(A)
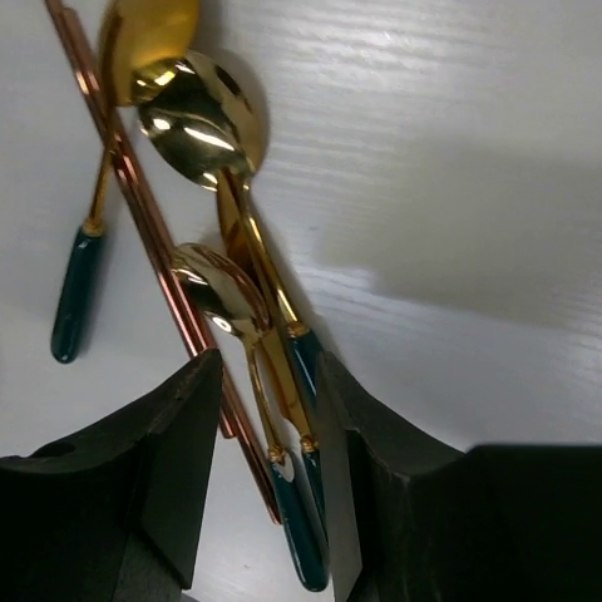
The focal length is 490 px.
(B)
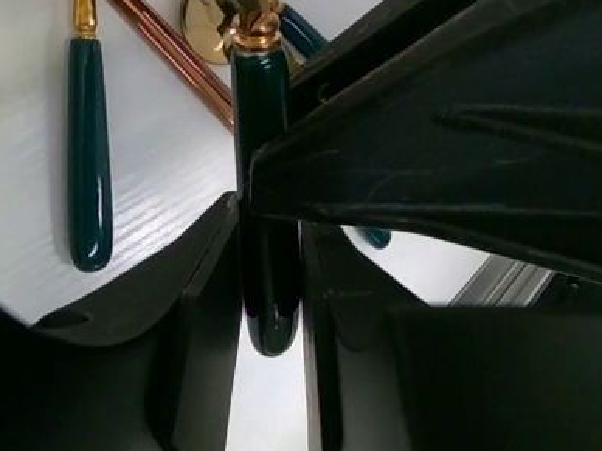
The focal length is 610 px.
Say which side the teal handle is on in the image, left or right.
left
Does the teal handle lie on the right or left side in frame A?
left
